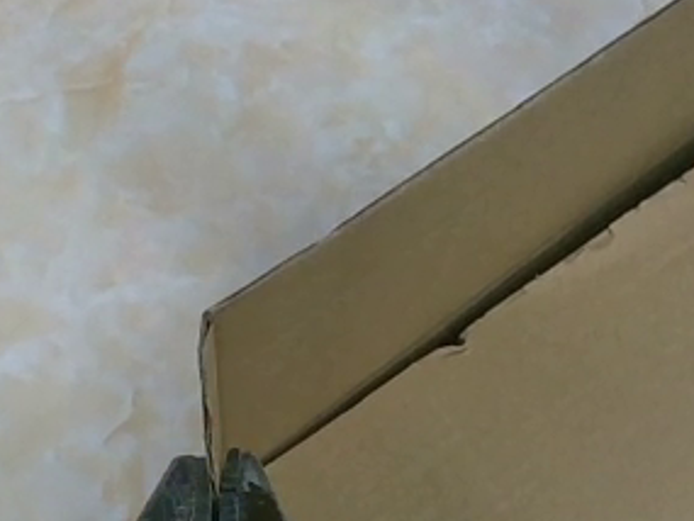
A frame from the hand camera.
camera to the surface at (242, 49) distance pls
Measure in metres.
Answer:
Looks like 0.486 metres.
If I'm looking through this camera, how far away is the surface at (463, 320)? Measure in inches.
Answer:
7.9 inches or so.
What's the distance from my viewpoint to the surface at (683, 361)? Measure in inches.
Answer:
Estimated at 7.9 inches.
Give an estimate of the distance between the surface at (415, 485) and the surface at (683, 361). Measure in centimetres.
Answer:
About 6.2 centimetres apart.
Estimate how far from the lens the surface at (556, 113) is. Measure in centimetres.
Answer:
It's 17.3 centimetres away.
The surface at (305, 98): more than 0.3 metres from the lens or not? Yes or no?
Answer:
Yes.
